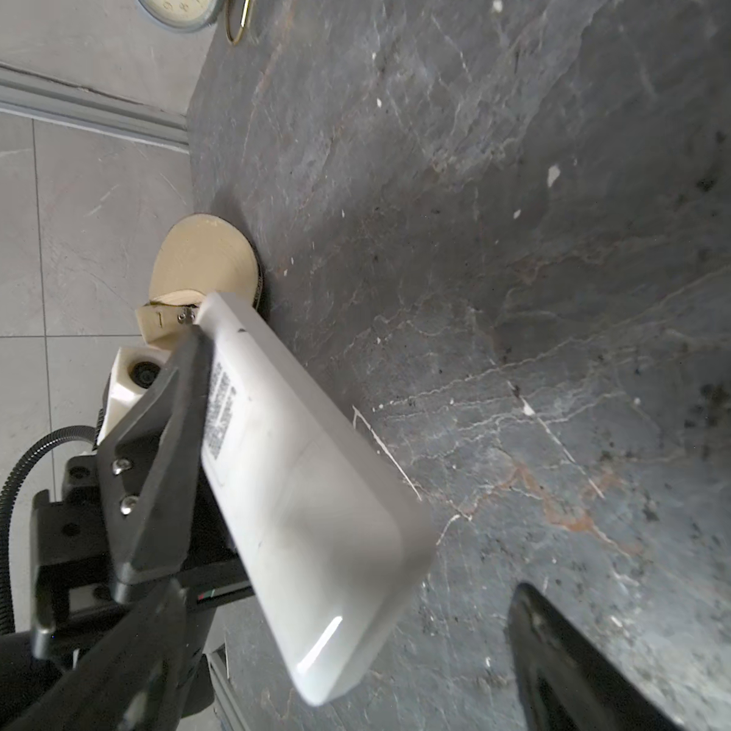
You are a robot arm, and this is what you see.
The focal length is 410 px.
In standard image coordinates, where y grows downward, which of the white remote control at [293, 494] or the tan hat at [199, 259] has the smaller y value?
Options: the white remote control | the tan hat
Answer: the tan hat
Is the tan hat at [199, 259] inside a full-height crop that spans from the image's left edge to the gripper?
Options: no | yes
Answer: yes
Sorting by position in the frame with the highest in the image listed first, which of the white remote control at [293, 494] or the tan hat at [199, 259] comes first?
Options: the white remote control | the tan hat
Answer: the tan hat
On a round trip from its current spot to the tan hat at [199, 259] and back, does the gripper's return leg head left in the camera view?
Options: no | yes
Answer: no
